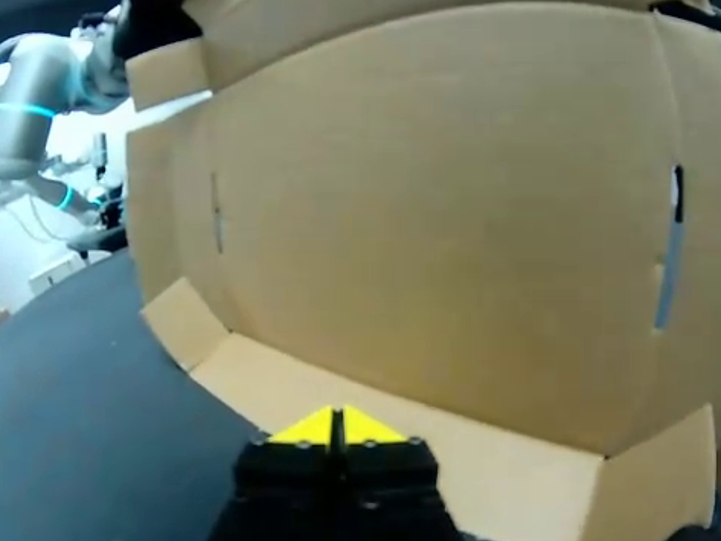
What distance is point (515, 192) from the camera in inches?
3.08

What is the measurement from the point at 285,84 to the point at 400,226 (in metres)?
0.077

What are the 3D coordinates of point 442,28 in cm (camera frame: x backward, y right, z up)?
(-7.5, 2.7, 7.4)

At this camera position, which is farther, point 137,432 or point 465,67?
point 137,432

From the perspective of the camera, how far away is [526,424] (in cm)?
9.3

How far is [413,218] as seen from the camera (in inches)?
3.92

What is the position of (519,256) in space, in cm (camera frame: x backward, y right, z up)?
(-8.2, 4.5, 0.4)

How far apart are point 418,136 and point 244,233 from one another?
9.9cm

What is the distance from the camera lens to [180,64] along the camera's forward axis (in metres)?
0.131

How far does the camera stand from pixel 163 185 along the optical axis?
0.583 feet

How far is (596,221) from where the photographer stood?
0.067m

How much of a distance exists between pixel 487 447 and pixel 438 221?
79 millimetres

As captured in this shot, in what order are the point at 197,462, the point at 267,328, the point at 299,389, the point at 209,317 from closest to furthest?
the point at 197,462 < the point at 299,389 < the point at 267,328 < the point at 209,317

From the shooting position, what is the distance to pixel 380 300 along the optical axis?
0.382ft

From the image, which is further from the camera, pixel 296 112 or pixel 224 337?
pixel 224 337

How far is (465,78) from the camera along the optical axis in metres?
0.076

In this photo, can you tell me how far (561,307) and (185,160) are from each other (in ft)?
0.656

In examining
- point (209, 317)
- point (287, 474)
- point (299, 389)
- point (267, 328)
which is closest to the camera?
point (287, 474)

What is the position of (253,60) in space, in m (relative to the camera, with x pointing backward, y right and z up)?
(-0.123, -0.049, 0.103)

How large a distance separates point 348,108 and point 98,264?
634 millimetres

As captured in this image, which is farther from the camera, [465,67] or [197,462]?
[197,462]

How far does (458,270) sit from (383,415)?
0.064 metres

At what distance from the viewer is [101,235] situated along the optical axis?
3.359 ft
